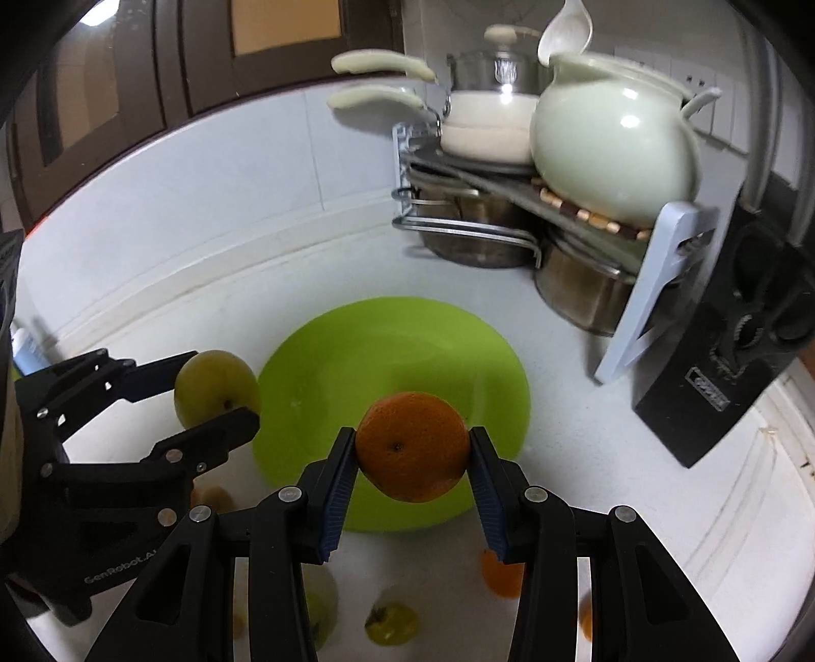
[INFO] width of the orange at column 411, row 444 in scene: 0.039 m.
